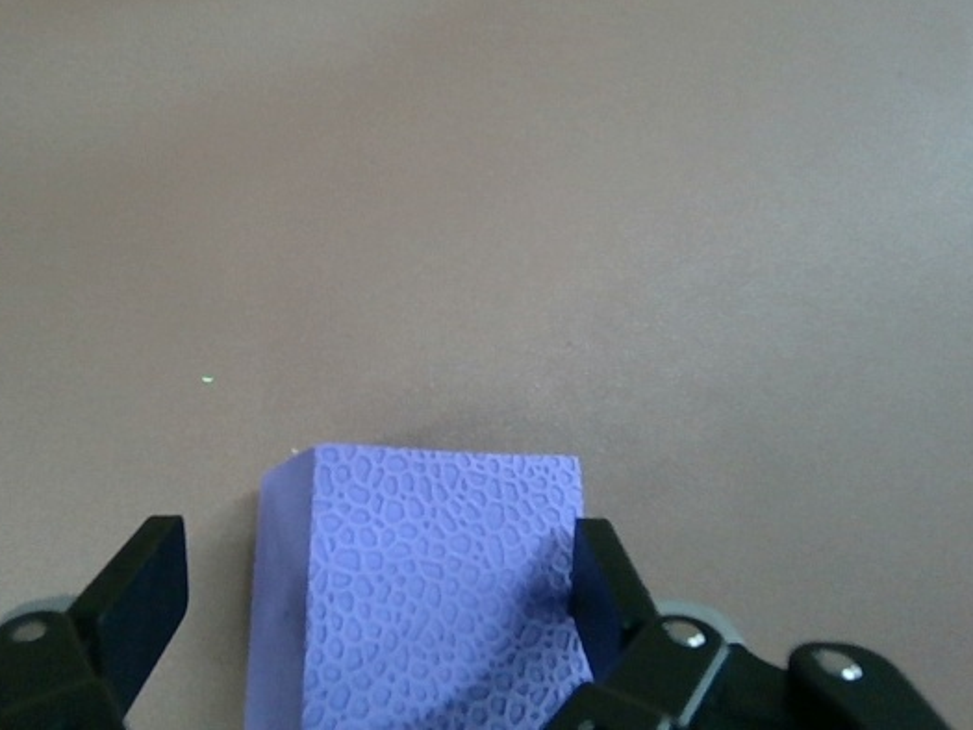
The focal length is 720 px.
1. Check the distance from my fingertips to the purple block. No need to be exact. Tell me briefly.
Roughly 19 millimetres.
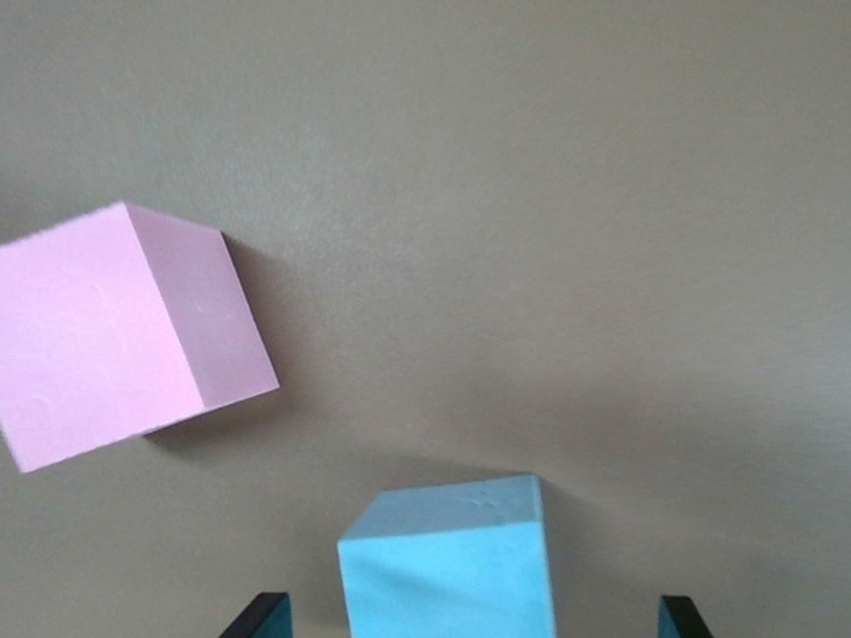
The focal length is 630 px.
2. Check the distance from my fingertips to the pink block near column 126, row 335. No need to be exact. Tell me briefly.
Roughly 129 millimetres.
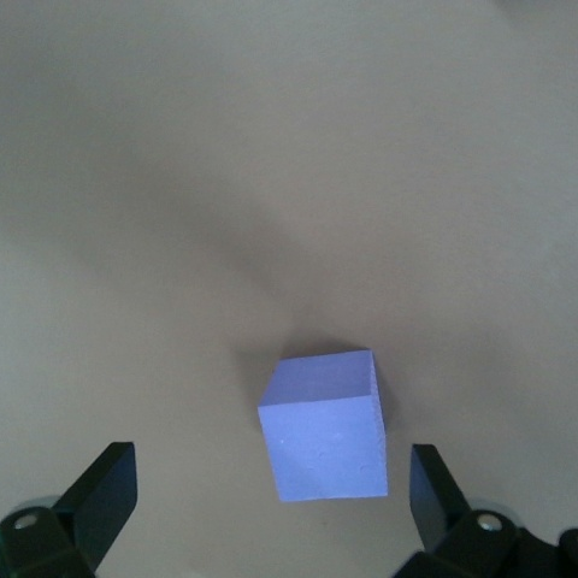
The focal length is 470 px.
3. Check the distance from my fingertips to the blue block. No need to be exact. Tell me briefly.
Roughly 69 millimetres.
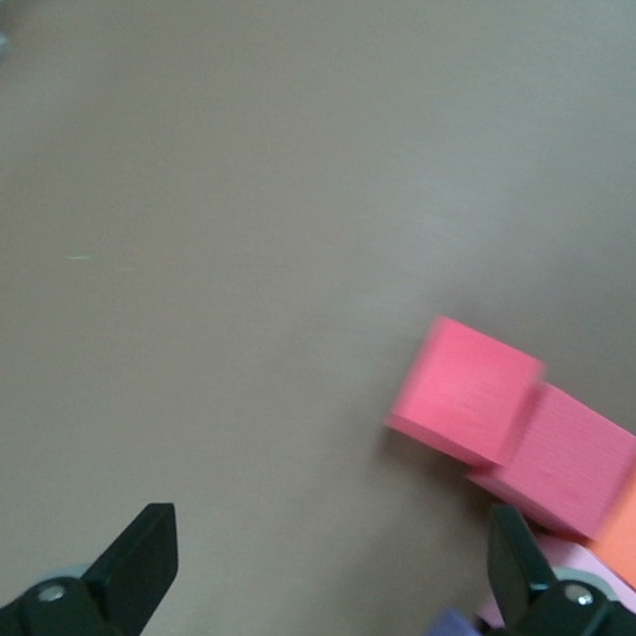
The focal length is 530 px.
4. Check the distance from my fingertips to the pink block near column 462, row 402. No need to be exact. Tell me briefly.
Roughly 135 millimetres.
